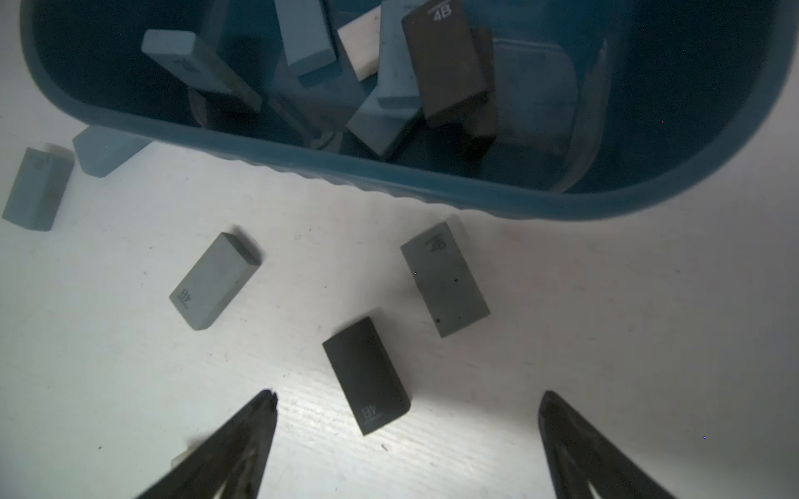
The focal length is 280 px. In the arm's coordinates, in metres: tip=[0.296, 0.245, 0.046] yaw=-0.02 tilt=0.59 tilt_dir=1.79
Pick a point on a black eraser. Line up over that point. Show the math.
Black eraser: at (364, 371)
Going straight down, the gripper lands at: (417, 369)
Offset right in the picture ≈ -0.024 m
Offset up in the picture ≈ 0.000 m
Picture right, in the arm's axes = (cos(yaw), sin(yaw)) = (cos(-0.02), sin(-0.02)) = (1.000, -0.020)
Picture up, in the arm's axes = (-sin(yaw), cos(yaw)) = (0.020, 1.000)
Move = offset right · picture right + offset up · picture up = -0.024 · (1.000, -0.020) + 0.000 · (0.020, 1.000) = (-0.024, 0.000) m
Target = tip + move = (0.296, 0.245) + (-0.024, 0.000) = (0.272, 0.245) m
Distance to move = √((-0.024)² + 0.000²) = 0.024 m
Lined up already (within 0.02 m)? 0.024 ≥ 0.02, so no
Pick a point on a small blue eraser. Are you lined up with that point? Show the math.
Small blue eraser: at (306, 18)
Going straight down, the gripper lands at: (417, 369)
Offset right in the picture ≈ -0.058 m
Offset up in the picture ≈ 0.169 m
Picture right, in the arm's axes = (cos(yaw), sin(yaw)) = (cos(-0.02), sin(-0.02)) = (1.000, -0.020)
Picture up, in the arm's axes = (-sin(yaw), cos(yaw)) = (0.020, 1.000)
Move = offset right · picture right + offset up · picture up = -0.058 · (1.000, -0.020) + 0.169 · (0.020, 1.000) = (-0.055, 0.170) m
Target = tip + move = (0.296, 0.245) + (-0.055, 0.170) = (0.241, 0.415) m
Distance to move = √((-0.055)² + 0.170²) = 0.179 m
Lined up (within 0.02 m)? 0.179 ≥ 0.02, so no
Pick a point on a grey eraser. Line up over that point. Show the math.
Grey eraser: at (226, 265)
Going straight down, the gripper lands at: (417, 369)
Offset right in the picture ≈ -0.100 m
Offset up in the picture ≈ 0.046 m
Picture right, in the arm's axes = (cos(yaw), sin(yaw)) = (cos(-0.02), sin(-0.02)) = (1.000, -0.020)
Picture up, in the arm's axes = (-sin(yaw), cos(yaw)) = (0.020, 1.000)
Move = offset right · picture right + offset up · picture up = -0.100 · (1.000, -0.020) + 0.046 · (0.020, 1.000) = (-0.099, 0.048) m
Target = tip + move = (0.296, 0.245) + (-0.099, 0.048) = (0.197, 0.293) m
Distance to move = √((-0.099)² + 0.048²) = 0.110 m
Lined up already (within 0.02 m)? 0.110 ≥ 0.02, so no
